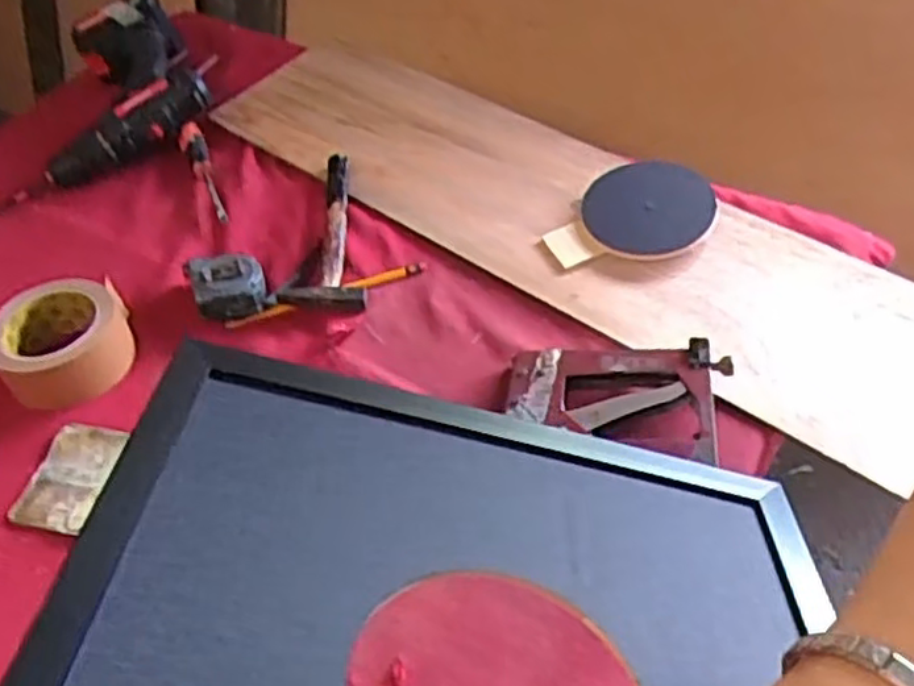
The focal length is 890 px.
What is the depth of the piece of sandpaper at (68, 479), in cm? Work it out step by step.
Endpoints: (94, 426), (40, 529)
Actual span ≈ 9.0 cm
Apparent span = √((94 - 40)² + (529 - 426)²) = 116 px
Distance from the camera = focal length · actual span / apparent span = 890 · 9.0 / 116 = 69.1 cm
